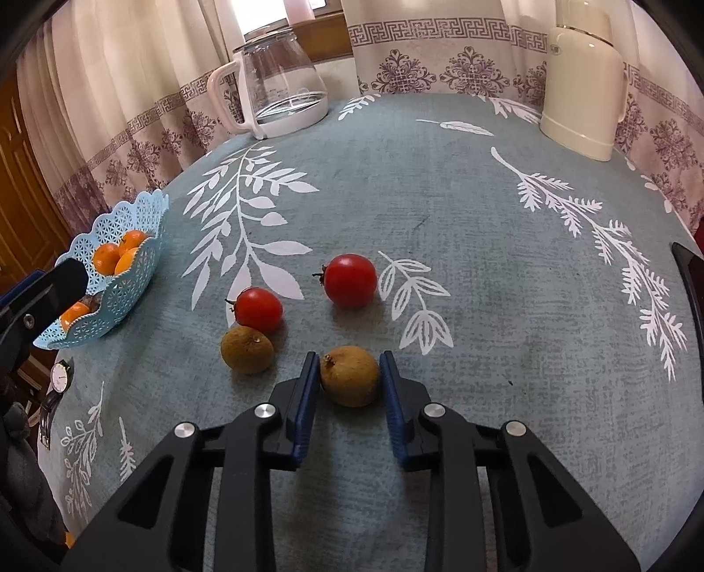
what is distance of point 352,382 to the camera
Answer: approx. 10.4 cm
please estimate depth for point 180,106
Answer: approx. 53.3 cm
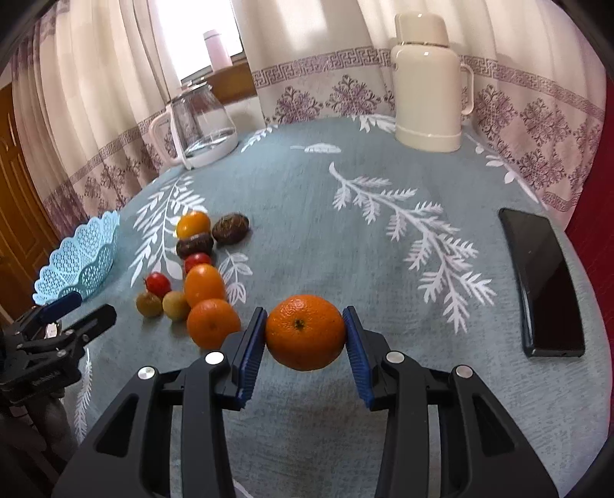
what is distance of point 400,128 to the camera
Answer: approx. 34.3 cm
please estimate depth for point 346,436
Answer: approx. 10.1 cm
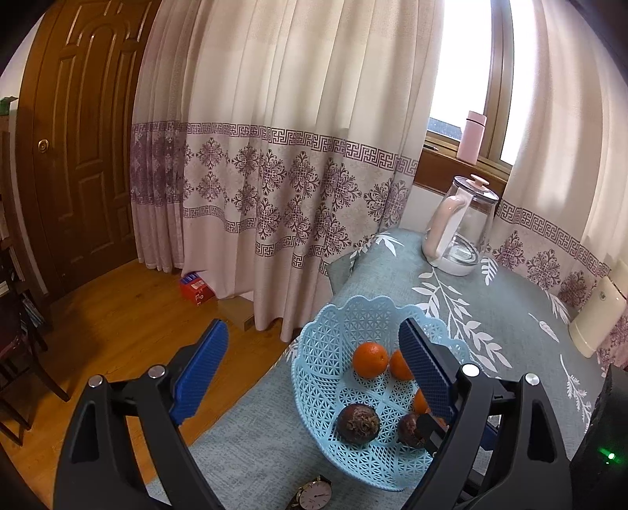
what is distance of point 455,250 to the camera
Answer: approx. 46.8 cm
please estimate depth for point 446,332
Answer: approx. 25.5 cm
